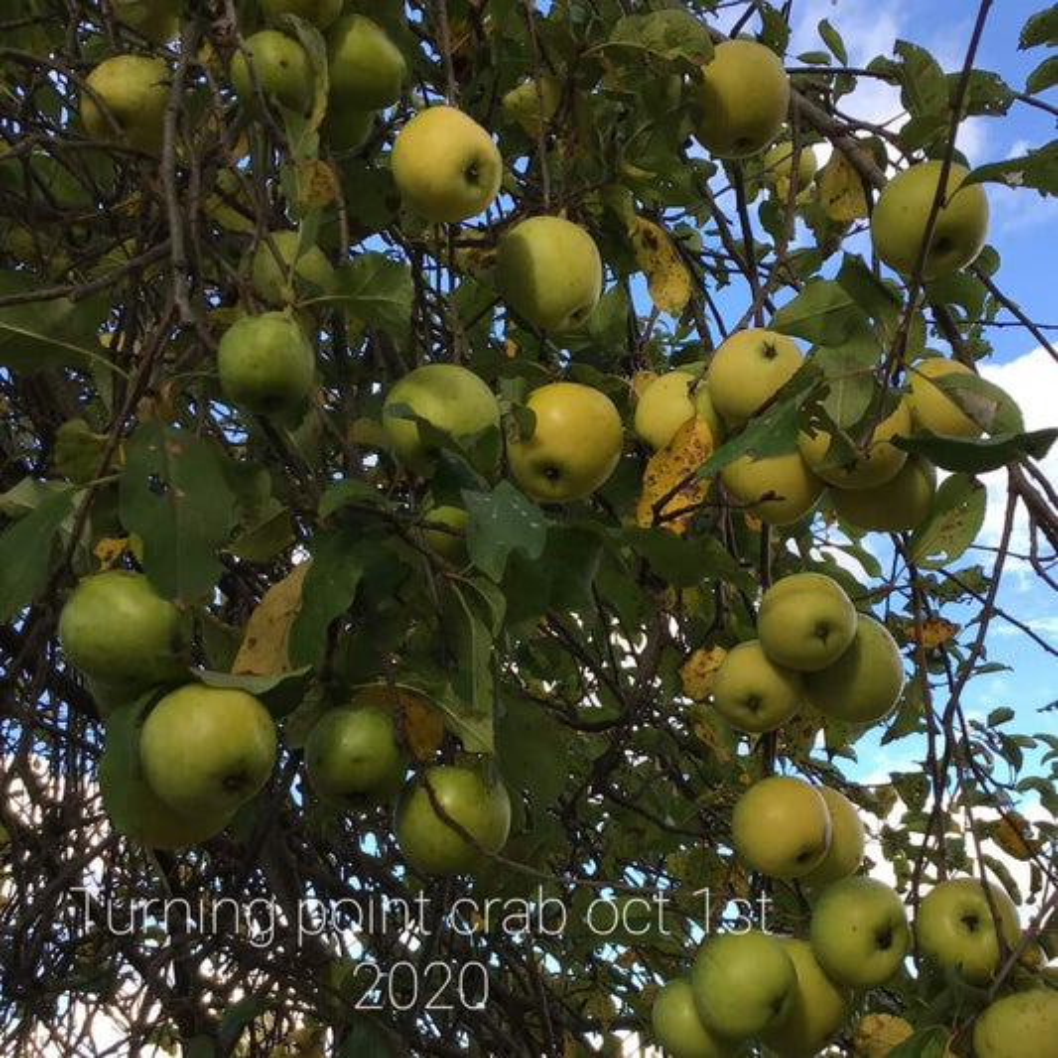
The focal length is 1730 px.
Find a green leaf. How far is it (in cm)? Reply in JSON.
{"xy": [177, 509], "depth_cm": 76.6}
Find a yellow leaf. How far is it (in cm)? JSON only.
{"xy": [675, 479], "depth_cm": 92.3}
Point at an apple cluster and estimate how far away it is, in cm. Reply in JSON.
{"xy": [179, 709], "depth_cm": 76.6}
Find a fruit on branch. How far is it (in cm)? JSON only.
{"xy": [207, 749], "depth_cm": 75.1}
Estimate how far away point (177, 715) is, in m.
0.764
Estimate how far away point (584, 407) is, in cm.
93.2
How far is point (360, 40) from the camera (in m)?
0.912
